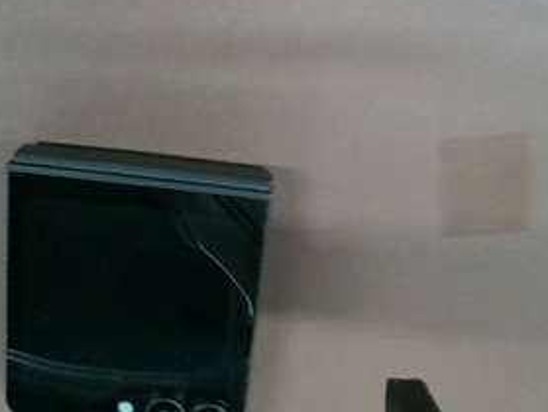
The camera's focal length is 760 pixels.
Operator: Compute the norm of the vector from the spot at pixel x=307, y=87 to the spot at pixel x=238, y=291. (Unit: cm)
Robot: 5.9 centimeters
Operator: checking depth order, the spot at pixel x=307, y=87 or the spot at pixel x=464, y=387 nearer the camera?
Robot: the spot at pixel x=307, y=87
Operator: Estimate the distance between the camera and the spot at pixel x=50, y=310. (Unit: cm)
Robot: 21.6 centimeters
